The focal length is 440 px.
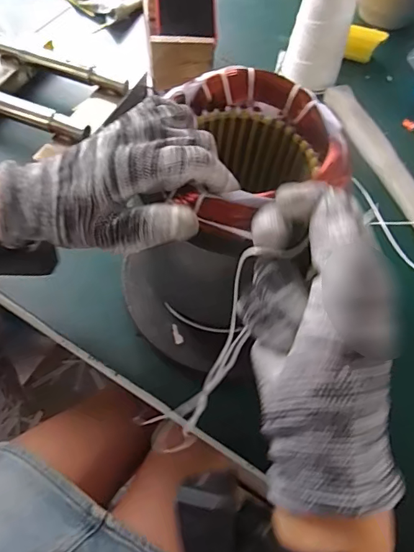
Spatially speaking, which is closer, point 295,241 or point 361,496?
point 361,496

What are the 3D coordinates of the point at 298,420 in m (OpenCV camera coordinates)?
(0.039, 0.062, 0.194)

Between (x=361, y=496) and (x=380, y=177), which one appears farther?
(x=380, y=177)

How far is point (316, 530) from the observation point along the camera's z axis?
190 mm

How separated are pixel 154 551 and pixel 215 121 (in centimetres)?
42.1

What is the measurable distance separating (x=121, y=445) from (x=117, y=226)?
1.271 feet

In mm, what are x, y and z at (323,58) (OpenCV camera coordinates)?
(149, -278, 551)

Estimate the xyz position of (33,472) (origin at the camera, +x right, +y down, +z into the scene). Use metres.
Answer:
(-0.194, 0.219, 0.514)

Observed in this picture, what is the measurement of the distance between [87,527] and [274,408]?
36.7 cm

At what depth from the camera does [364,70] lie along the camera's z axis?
0.63m

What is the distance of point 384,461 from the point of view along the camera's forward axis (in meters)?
0.18

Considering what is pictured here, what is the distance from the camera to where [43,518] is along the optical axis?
0.47m

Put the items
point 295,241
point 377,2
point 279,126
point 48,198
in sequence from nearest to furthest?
point 295,241 → point 48,198 → point 279,126 → point 377,2

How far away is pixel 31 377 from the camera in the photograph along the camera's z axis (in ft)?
3.58

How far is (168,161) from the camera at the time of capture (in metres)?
0.24

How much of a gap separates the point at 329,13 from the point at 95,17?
1.147 feet

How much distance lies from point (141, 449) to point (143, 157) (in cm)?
41.7

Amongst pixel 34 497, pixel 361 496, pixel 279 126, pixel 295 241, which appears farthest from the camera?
pixel 34 497

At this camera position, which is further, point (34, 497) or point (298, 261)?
point (34, 497)

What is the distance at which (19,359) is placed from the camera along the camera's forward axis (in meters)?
1.08

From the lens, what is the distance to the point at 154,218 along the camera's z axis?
24.1 centimetres

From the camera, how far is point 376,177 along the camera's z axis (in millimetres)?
494

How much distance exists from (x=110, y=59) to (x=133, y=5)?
101 mm
